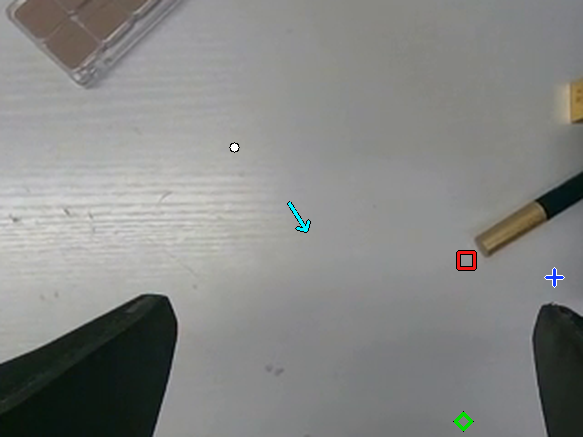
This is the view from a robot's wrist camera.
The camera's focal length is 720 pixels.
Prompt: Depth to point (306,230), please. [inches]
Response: 15.0

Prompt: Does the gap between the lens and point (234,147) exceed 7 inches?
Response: yep

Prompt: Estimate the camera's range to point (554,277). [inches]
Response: 15.3

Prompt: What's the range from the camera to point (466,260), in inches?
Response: 15.2

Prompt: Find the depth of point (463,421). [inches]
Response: 14.9

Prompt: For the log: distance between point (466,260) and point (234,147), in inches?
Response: 5.4

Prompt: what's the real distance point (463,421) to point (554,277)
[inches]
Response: 3.7

